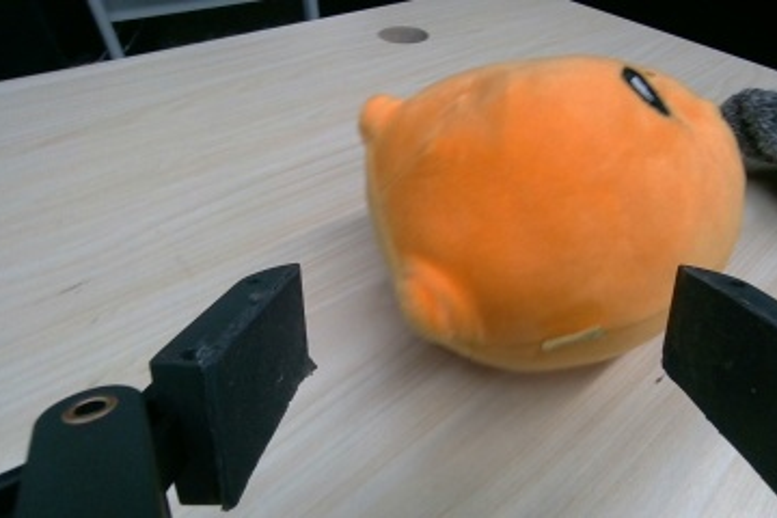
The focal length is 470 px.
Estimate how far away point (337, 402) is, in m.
0.18
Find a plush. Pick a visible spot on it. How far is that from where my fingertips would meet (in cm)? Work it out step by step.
Where the fingertips would meet: pixel (484, 290), depth ≈ 11.4 cm
Plush: pixel (553, 203), depth ≈ 13.6 cm
Ahead = object depth - fingertip depth = 13.6 - 11.4 = 2.2 cm
Right of the fingertips ≈ 2.2 cm
Down from the fingertips ≈ -2.4 cm
Total distance = √(ahead² + right² + down²) = √(2.2² + 2.2² + (-2.4)²) = 3.9 cm
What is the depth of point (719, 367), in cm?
8.3
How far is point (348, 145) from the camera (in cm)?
31.2
